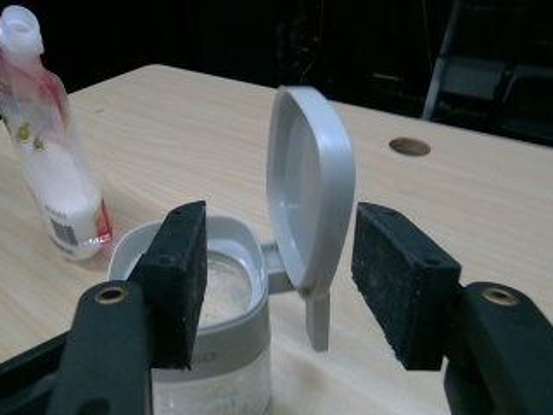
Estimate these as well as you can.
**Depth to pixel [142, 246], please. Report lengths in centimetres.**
Around 19.6 cm

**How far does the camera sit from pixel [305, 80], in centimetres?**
Around 198.4 cm

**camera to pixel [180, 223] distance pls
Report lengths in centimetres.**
Around 8.8 cm

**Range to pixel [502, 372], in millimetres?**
Around 54 mm

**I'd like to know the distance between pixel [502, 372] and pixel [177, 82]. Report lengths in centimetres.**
Around 68.3 cm

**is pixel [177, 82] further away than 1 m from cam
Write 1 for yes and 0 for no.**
0

